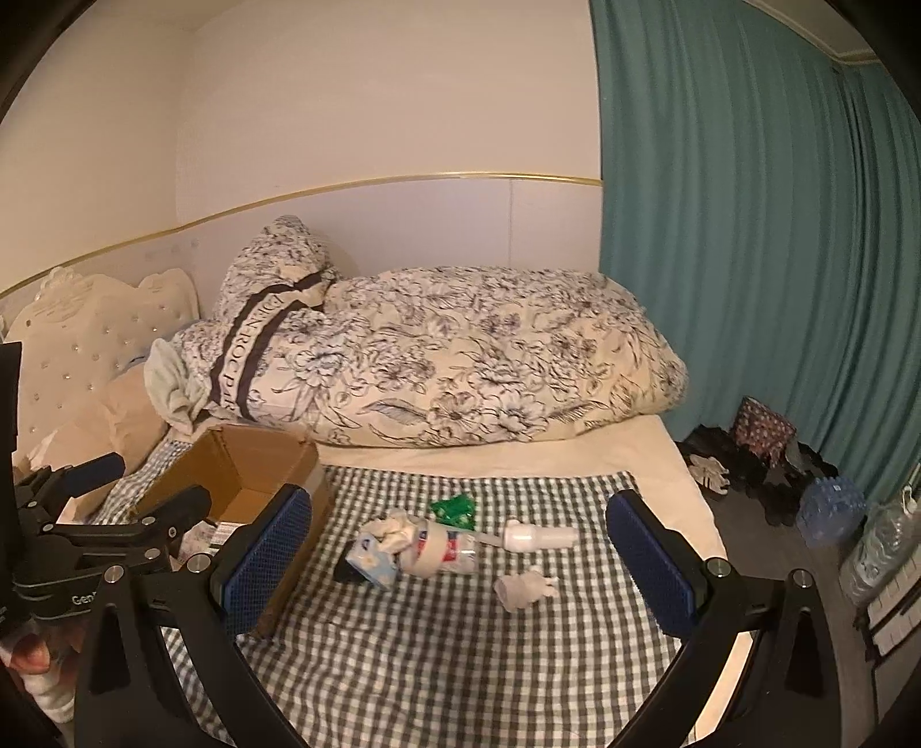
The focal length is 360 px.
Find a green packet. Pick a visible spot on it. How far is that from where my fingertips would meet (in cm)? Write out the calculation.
Where the fingertips would meet: pixel (462, 484), depth ~ 12.9 cm
Green packet: pixel (459, 510), depth ~ 52.1 cm
Ahead = object depth - fingertip depth = 52.1 - 12.9 = 39.2 cm
Right of the fingertips ~ -0.2 cm
Down from the fingertips ~ 15.1 cm
Straight-line distance = sqrt(ahead**2 + right**2 + down**2) = sqrt(39.2**2 + (-0.2)**2 + 15.1**2) = 42.0 cm
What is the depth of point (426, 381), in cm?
69.2
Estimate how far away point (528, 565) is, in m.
0.446
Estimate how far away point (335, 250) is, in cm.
130.9
